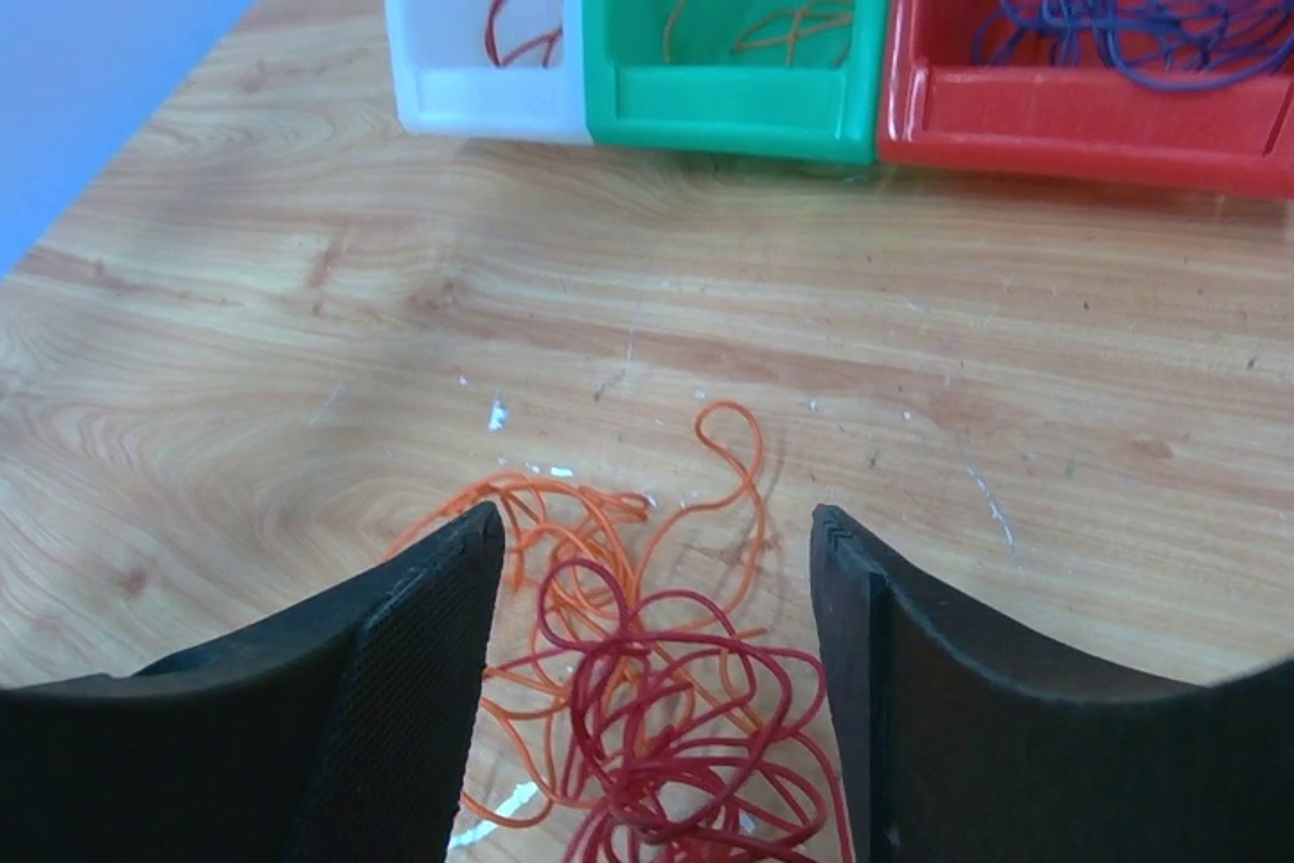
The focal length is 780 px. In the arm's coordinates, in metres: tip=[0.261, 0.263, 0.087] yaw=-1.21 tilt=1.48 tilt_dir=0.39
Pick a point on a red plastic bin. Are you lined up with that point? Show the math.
Red plastic bin: pixel (1030, 117)
Where the gripper would land if lowered vertically: (767, 650)
Offset right in the picture ≈ 0.098 m
Offset up in the picture ≈ 0.131 m
Picture right, in the arm's axes = (cos(yaw), sin(yaw)) = (cos(-1.21), sin(-1.21)) = (0.353, -0.936)
Picture up, in the arm's axes = (-sin(yaw), cos(yaw)) = (0.936, 0.353)
Move = offset right * picture right + offset up * picture up = 0.098 * (0.353, -0.936) + 0.131 * (0.936, 0.353) = (0.157, -0.045) m
Goal = tip + move = (0.261, 0.263) + (0.157, -0.045) = (0.418, 0.218) m
Distance to move = sqrt(0.157^2 + (-0.045)^2) = 0.163 m
Lined up (within 0.02 m)? 0.163 >= 0.02, so no
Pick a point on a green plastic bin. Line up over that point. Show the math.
Green plastic bin: pixel (719, 99)
Where the gripper would land if lowered vertically: (767, 650)
Offset right in the picture ≈ 0.007 m, after correcting for the viewing angle (in raw pixels, the point is left of the landing spot)
Offset up in the picture ≈ 0.182 m
Picture right, in the arm's axes = (cos(yaw), sin(yaw)) = (cos(-1.21), sin(-1.21)) = (0.353, -0.936)
Picture up, in the arm's axes = (-sin(yaw), cos(yaw)) = (0.936, 0.353)
Move = offset right * picture right + offset up * picture up = 0.007 * (0.353, -0.936) + 0.182 * (0.936, 0.353) = (0.173, 0.058) m
Goal = tip + move = (0.261, 0.263) + (0.173, 0.058) = (0.434, 0.321) m
Distance to move = sqrt(0.173^2 + 0.058^2) = 0.182 m
Lined up before the move (within 0.02 m)? 0.182 >= 0.02, so no
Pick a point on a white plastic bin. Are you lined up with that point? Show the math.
White plastic bin: pixel (464, 97)
Where the gripper would land if lowered vertically: (767, 650)
Offset right in the picture ≈ -0.112 m
Offset up in the picture ≈ 0.249 m
Picture right, in the arm's axes = (cos(yaw), sin(yaw)) = (cos(-1.21), sin(-1.21)) = (0.353, -0.936)
Picture up, in the arm's axes = (-sin(yaw), cos(yaw)) = (0.936, 0.353)
Move = offset right * picture right + offset up * picture up = -0.112 * (0.353, -0.936) + 0.249 * (0.936, 0.353) = (0.194, 0.193) m
Goal = tip + move = (0.261, 0.263) + (0.194, 0.193) = (0.455, 0.456) m
Distance to move = sqrt(0.194^2 + 0.193^2) = 0.274 m
Lined up (within 0.02 m)? 0.274 >= 0.02, so no
